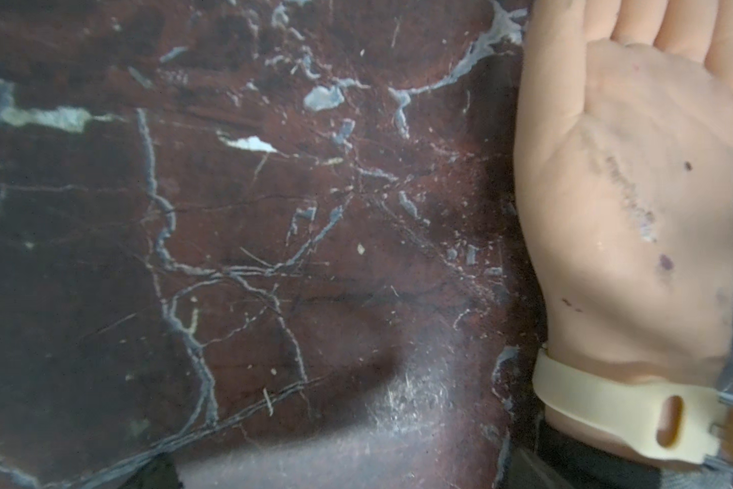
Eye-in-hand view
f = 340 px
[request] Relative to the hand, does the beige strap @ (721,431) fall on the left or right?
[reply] Right, that's it.
